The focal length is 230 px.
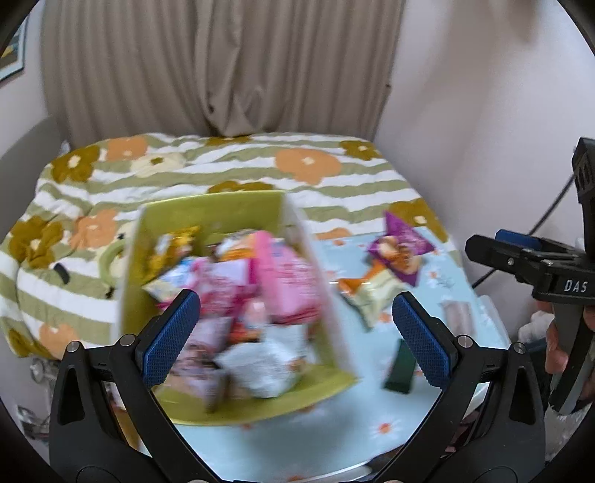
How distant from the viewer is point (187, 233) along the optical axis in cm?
34.4

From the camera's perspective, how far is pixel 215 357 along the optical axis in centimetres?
20.0

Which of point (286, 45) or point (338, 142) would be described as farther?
point (338, 142)

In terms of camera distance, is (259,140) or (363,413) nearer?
(363,413)

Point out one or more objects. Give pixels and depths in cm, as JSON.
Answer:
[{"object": "dark green pack", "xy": [400, 368], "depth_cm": 30.0}, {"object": "striped floral quilt", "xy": [231, 175], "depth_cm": 91.7}, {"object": "yellow-green box", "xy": [208, 219], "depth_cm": 37.4}, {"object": "purple pack", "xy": [404, 243], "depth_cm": 39.7}, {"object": "pink bag", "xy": [286, 275], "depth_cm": 25.9}, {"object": "small wrapped bar", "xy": [459, 316], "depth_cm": 34.1}]

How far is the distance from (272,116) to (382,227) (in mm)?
867

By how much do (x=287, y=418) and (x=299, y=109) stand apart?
136.0cm

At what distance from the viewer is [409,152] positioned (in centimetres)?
113.1

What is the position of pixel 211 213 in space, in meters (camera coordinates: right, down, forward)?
(-0.145, -0.026, 0.369)

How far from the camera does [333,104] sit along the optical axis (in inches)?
49.78

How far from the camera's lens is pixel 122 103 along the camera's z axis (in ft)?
2.492

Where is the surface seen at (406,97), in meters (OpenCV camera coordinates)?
(0.625, -0.752, 1.038)

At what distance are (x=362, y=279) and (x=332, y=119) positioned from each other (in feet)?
4.090

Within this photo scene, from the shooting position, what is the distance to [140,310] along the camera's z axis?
0.245 meters

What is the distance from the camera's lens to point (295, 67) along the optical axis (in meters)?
1.019

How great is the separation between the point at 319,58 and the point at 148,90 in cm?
92.6

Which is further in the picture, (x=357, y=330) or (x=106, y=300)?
(x=106, y=300)

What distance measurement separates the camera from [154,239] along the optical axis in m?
0.341
